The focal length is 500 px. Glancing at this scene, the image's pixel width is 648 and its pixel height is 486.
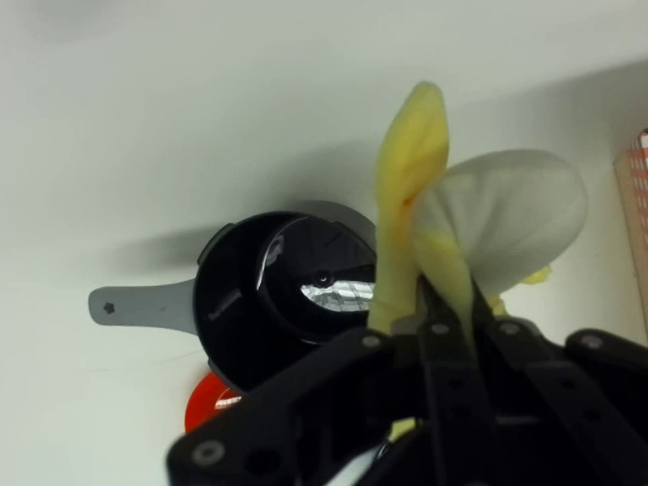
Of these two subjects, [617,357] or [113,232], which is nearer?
[617,357]

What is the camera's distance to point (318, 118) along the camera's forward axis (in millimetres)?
343

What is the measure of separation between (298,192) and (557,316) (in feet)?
0.669

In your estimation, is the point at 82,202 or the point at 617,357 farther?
the point at 82,202

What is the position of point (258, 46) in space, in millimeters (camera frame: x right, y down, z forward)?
(-45, -134, 342)

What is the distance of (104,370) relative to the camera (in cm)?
38.4

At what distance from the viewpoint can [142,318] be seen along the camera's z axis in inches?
11.98

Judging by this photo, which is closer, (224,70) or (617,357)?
(617,357)

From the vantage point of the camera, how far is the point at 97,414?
390 millimetres

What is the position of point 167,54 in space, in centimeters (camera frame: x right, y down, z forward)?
(-10.7, -13.0, 34.9)

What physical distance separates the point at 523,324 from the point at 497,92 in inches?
9.58

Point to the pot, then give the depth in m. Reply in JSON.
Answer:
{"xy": [235, 316], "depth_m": 0.316}

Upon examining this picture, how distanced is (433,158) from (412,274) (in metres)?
0.042

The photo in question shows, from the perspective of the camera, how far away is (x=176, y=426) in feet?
1.259

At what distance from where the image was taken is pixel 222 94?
1.143 ft

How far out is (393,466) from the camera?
3.37 inches

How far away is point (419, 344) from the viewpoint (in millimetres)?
120

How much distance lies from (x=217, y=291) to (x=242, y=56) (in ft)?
0.535
